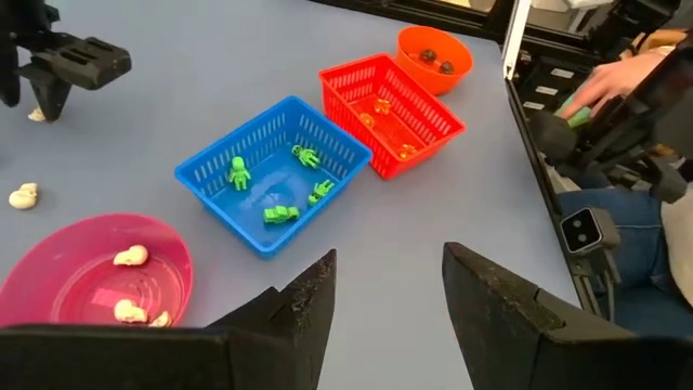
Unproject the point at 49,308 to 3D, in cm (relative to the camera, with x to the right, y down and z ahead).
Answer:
(-22.4, 8.2, 25.9)

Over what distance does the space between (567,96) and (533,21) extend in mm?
180

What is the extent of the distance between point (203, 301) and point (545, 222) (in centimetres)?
39.8

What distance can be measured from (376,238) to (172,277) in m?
0.194

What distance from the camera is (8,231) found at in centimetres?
29.3

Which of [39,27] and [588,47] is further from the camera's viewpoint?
[588,47]

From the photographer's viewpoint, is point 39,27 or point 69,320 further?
point 39,27

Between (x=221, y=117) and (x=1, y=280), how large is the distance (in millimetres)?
243

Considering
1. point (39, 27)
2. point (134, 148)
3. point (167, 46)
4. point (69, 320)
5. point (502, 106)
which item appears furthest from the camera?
point (502, 106)

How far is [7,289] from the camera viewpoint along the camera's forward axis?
23.1 centimetres

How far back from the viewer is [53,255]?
259mm

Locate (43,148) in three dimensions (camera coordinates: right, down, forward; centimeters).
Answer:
(-30.0, -4.9, 34.0)

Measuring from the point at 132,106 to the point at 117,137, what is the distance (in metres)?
0.046

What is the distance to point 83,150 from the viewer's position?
349mm

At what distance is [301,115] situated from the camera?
1.244 feet

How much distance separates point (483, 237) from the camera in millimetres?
401

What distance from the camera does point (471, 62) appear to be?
1.684ft

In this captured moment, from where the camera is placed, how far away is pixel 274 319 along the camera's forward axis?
0.203ft

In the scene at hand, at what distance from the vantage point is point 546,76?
695 millimetres

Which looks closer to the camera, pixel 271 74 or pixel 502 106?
pixel 271 74

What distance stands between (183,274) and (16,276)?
105 millimetres

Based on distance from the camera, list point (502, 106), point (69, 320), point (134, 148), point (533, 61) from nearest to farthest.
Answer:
point (69, 320)
point (134, 148)
point (502, 106)
point (533, 61)

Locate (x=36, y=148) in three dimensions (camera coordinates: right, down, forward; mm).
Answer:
(-306, -49, 338)
